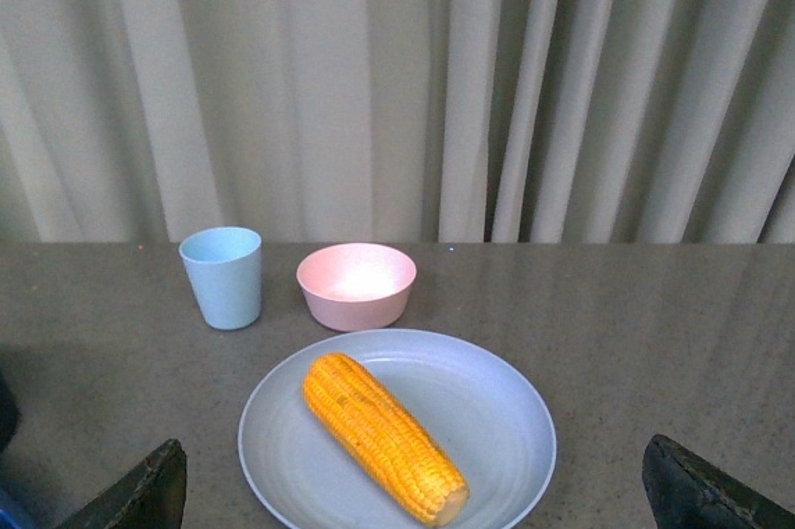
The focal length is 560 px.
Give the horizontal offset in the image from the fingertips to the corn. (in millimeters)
Left: 10 mm
